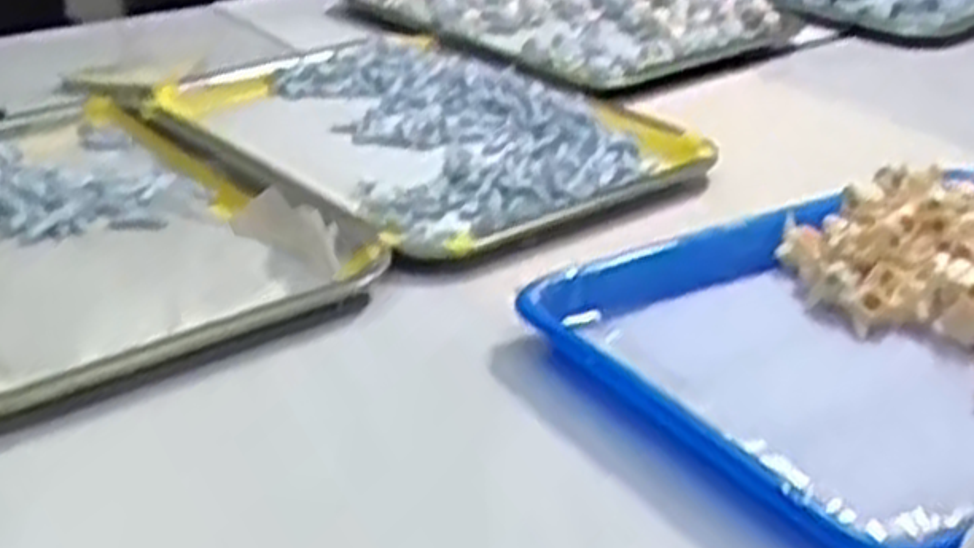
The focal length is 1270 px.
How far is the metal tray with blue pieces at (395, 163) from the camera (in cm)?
87.4
